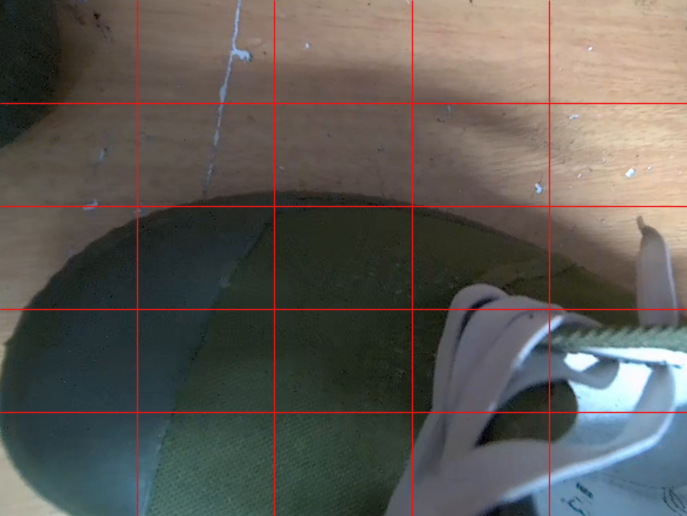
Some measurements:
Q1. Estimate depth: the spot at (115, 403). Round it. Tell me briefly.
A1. Depth: 0.14 metres.

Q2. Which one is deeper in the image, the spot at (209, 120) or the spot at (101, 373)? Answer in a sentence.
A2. The spot at (209, 120) is further.

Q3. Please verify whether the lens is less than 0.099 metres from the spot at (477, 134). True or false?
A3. false

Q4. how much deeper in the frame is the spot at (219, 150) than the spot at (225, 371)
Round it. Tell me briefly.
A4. 0.03 metres, approximately.

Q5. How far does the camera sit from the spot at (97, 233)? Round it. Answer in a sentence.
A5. That's 0.17 metres.

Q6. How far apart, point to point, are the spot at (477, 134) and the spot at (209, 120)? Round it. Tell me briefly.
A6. approx 0.09 metres

